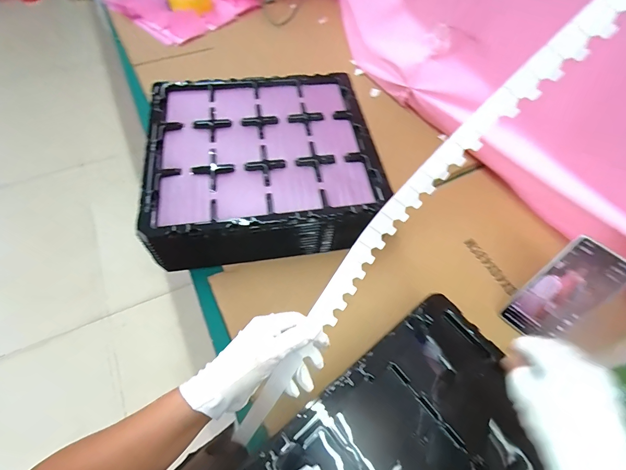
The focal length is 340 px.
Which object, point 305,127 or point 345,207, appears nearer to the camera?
point 345,207

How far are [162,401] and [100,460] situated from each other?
0.075m

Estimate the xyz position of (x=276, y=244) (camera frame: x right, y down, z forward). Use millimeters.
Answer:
(-57, 15, 544)

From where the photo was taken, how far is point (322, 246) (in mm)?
567

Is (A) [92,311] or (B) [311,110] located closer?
(B) [311,110]

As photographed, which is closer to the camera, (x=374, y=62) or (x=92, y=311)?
(x=374, y=62)

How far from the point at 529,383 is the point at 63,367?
1.520 meters

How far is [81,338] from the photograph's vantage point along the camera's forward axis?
1259 millimetres

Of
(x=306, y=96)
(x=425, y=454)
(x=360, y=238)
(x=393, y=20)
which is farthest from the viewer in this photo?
(x=393, y=20)

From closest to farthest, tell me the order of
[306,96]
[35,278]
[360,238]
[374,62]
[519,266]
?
[360,238], [519,266], [306,96], [374,62], [35,278]

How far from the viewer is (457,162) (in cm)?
34.8

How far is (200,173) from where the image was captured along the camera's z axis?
1.775 feet

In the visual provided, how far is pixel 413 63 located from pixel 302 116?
0.906ft

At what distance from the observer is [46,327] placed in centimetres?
123.8

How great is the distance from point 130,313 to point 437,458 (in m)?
1.186

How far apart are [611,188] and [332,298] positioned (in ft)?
1.488

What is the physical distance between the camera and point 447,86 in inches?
26.48

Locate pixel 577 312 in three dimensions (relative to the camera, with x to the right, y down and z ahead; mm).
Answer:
(373, 108, 485)

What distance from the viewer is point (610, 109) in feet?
1.531

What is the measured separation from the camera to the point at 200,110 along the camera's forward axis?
61.3 cm

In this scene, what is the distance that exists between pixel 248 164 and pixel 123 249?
105.8 cm

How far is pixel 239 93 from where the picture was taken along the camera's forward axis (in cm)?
64.7

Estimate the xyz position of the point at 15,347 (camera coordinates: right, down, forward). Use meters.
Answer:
(-1.030, 0.388, 1.183)
